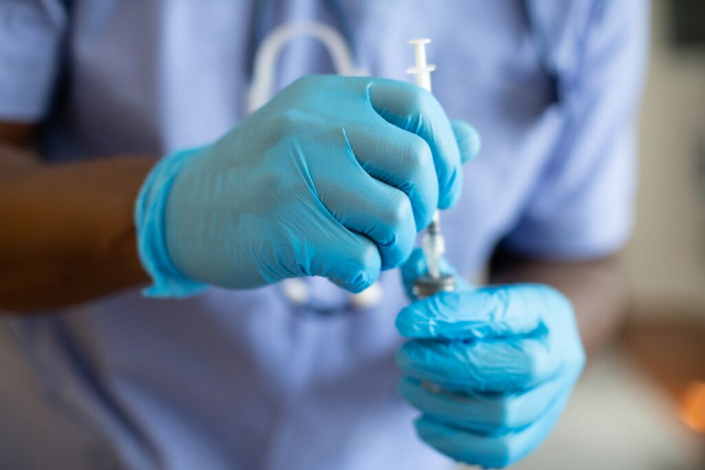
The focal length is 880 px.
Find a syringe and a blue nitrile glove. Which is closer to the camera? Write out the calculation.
Syringe: at (434, 228), depth: about 42.0 cm
Blue nitrile glove: at (304, 188), depth: about 37.4 cm
Compare the depths: 37.4 < 42.0
Closer to the camera: blue nitrile glove
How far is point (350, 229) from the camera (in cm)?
38.2
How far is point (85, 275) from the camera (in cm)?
45.0
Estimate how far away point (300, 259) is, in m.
0.383
